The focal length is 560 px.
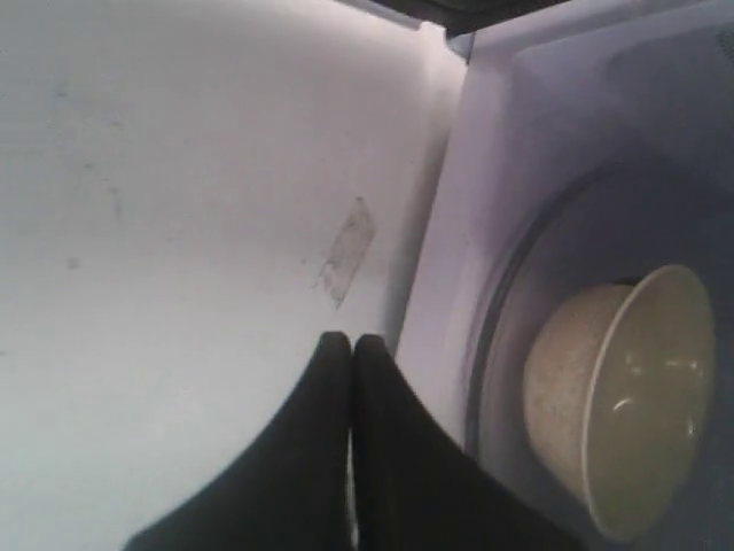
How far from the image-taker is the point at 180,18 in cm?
22.5

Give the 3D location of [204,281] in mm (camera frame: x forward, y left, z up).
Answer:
(229, 65, -13)

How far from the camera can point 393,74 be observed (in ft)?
0.972

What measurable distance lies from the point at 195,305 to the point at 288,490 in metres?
0.167

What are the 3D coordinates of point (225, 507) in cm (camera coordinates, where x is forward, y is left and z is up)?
(6.6, 1.6, -3.0)

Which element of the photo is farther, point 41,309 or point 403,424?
point 41,309

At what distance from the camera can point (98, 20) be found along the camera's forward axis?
0.206m

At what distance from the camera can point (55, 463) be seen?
0.192 metres

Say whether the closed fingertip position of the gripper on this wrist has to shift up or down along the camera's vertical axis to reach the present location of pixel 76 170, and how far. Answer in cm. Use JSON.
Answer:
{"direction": "up", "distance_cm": 6.0}

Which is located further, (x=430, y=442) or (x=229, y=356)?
(x=229, y=356)

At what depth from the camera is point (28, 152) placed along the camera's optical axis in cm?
19.1

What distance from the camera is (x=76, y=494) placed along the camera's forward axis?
196 millimetres

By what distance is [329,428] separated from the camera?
8.6cm

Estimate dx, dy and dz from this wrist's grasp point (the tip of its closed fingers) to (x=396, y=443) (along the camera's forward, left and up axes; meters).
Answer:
(-0.037, -0.005, 0.004)

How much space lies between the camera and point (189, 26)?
0.746 ft

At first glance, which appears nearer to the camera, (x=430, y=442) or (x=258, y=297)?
(x=430, y=442)

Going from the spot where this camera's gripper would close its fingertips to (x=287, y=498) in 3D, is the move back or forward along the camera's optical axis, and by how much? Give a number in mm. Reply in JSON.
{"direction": "back", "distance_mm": 52}

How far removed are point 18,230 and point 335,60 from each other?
0.156m

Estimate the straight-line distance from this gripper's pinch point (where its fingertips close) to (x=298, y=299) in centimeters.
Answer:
14.0

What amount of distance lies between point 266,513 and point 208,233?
0.178 m

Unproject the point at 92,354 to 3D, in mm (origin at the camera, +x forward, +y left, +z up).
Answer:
(201, 96, -37)

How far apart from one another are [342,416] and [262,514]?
0.092 ft

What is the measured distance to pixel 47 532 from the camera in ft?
0.622

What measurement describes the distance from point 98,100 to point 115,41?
23 millimetres

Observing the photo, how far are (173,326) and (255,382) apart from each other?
44 mm
